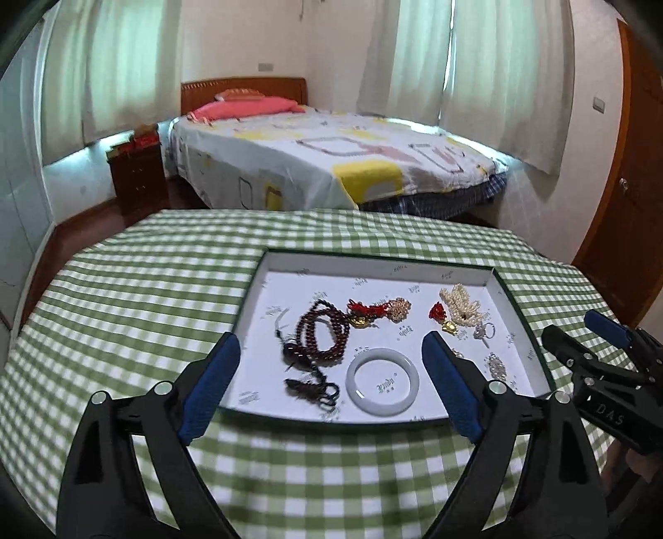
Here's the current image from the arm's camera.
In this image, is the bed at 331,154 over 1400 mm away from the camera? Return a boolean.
false

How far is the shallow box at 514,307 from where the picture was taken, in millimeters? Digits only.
269

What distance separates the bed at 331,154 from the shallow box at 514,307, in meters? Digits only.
0.54

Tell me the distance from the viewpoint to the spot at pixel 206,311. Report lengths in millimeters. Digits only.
271

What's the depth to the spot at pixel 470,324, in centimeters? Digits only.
28

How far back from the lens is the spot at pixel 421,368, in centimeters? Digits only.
23

